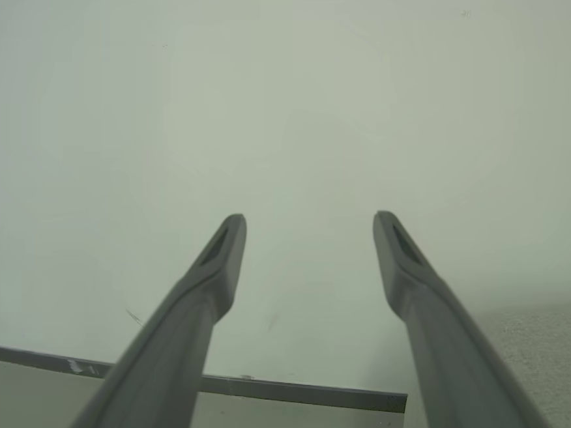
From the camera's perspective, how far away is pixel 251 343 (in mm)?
459

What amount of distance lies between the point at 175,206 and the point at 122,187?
73 millimetres

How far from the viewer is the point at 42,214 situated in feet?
1.446

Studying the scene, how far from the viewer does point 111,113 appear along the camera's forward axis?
1.248 feet

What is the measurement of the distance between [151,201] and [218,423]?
368mm

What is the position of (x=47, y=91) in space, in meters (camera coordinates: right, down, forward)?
(-0.281, -0.145, 0.391)

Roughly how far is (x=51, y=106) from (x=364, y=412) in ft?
1.954

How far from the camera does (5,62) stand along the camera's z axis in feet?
1.278

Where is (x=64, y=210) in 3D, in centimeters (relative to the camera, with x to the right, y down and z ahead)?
(-29.6, -0.4, 43.6)

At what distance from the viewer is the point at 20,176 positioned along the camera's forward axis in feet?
1.406

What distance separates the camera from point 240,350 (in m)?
0.465

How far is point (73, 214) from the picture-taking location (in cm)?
43.6

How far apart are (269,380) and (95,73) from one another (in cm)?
46.4

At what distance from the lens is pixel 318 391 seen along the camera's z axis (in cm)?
46.8

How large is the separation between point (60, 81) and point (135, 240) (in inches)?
8.05

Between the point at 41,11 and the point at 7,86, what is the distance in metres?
0.105

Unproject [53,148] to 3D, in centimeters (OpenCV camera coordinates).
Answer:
(-29.2, -8.3, 41.6)

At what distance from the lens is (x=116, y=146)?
39.4 centimetres
